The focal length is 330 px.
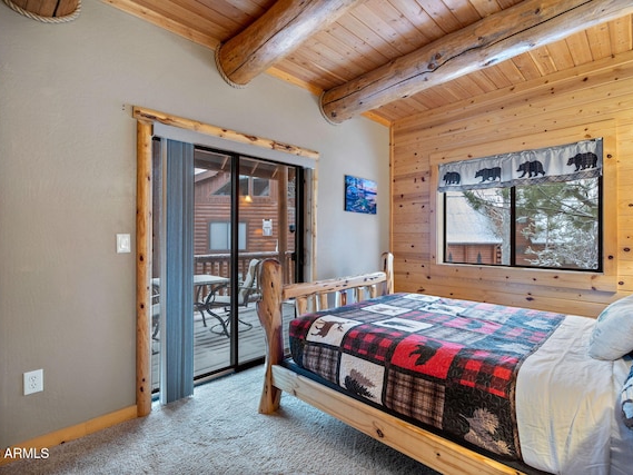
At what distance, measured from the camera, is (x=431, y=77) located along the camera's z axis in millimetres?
2656

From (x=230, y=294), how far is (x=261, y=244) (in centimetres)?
58

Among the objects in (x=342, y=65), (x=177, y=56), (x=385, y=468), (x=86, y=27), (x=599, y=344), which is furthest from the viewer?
(x=342, y=65)

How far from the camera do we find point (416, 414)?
152cm

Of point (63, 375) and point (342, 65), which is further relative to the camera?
point (342, 65)

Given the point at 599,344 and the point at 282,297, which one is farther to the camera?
the point at 282,297

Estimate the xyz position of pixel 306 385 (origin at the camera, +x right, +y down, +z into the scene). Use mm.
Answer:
(-59, 903, 2014)

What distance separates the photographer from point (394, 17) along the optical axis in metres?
2.32

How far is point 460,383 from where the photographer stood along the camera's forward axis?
140 cm

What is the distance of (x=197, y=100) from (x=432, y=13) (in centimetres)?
180

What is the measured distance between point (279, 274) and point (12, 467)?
1.69 metres

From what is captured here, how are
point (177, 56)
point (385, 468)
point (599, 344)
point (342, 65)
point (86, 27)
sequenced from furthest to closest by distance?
point (342, 65) > point (177, 56) > point (86, 27) > point (385, 468) > point (599, 344)

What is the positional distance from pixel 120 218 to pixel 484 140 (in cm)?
345

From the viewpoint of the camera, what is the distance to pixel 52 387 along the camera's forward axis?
194 cm

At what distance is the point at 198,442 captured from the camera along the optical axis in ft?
6.37

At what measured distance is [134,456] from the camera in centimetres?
182

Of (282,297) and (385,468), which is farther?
(282,297)

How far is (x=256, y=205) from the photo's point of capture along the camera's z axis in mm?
3172

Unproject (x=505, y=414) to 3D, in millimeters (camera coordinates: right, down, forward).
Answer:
(748, 699, 1283)

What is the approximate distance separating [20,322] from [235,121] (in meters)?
1.94

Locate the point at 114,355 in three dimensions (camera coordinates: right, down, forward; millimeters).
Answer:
(-1298, 758, 2154)

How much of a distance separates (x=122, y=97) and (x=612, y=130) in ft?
12.5

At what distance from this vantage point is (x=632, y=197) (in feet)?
8.69
